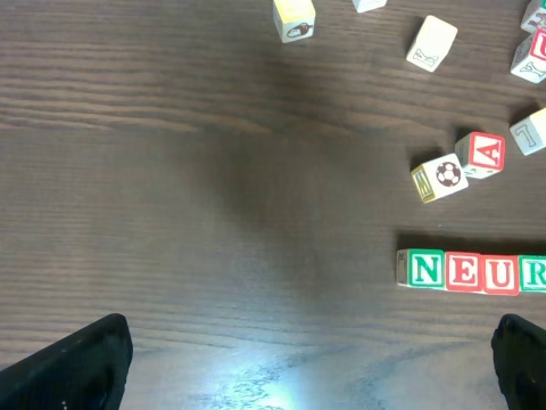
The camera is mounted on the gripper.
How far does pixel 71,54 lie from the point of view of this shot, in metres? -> 0.345 m
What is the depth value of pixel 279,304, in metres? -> 0.303 m
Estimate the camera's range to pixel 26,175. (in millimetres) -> 326 mm
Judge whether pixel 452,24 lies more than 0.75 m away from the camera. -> No
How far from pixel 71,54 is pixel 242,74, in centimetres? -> 15.3 cm
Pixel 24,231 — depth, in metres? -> 0.319 m
